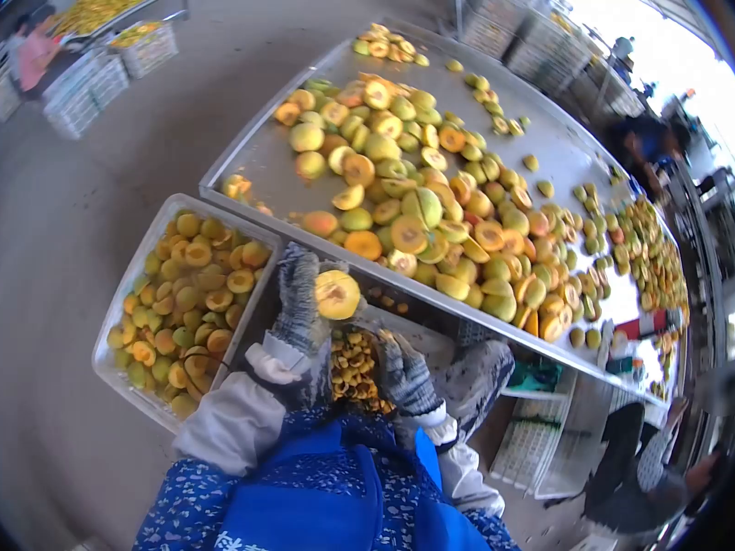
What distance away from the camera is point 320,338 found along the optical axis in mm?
357

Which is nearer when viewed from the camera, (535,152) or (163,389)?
(163,389)

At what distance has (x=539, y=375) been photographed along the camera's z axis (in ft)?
2.224

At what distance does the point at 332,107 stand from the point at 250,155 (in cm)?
20.9

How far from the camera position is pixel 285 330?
0.327m

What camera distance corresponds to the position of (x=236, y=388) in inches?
11.66

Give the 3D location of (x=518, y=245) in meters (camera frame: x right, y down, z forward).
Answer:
(0.334, -0.062, 0.556)

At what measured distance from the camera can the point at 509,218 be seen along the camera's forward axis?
585 millimetres

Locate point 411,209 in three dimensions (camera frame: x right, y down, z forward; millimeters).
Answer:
(79, -116, 486)

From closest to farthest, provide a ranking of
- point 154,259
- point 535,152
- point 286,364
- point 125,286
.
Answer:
point 286,364 < point 125,286 < point 154,259 < point 535,152

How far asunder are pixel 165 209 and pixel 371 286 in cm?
68.3

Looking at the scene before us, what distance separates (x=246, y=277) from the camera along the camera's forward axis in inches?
23.99

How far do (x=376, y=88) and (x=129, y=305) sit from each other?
0.826 meters

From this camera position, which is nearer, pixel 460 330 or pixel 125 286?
pixel 125 286

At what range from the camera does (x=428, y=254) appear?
48.9 centimetres

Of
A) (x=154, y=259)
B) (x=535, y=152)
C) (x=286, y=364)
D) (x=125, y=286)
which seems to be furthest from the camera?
(x=535, y=152)

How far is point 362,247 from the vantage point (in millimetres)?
494

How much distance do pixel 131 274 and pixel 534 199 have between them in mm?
1137

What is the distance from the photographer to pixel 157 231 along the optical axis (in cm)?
59.3

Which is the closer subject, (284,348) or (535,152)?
(284,348)

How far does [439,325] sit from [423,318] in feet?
0.200

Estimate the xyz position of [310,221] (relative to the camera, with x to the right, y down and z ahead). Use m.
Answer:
(-0.104, -0.100, 0.507)

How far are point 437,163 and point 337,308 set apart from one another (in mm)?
433
